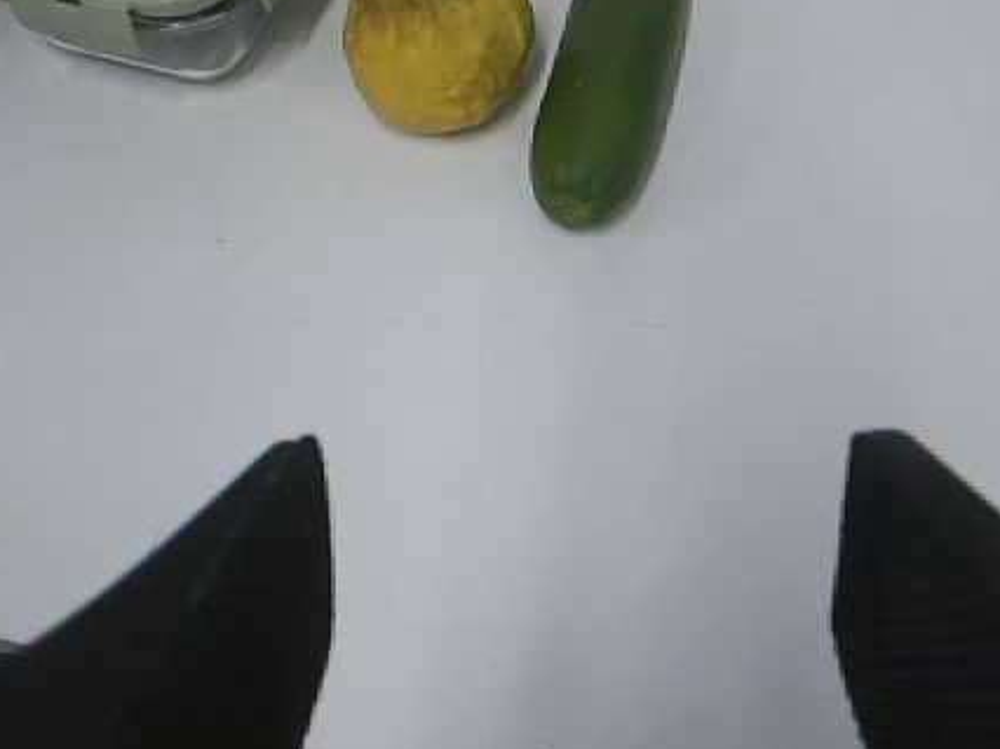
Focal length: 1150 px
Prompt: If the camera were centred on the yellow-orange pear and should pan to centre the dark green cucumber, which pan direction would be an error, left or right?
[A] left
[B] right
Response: [A]

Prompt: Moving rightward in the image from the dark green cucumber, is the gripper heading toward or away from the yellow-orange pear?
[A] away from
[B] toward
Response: [A]

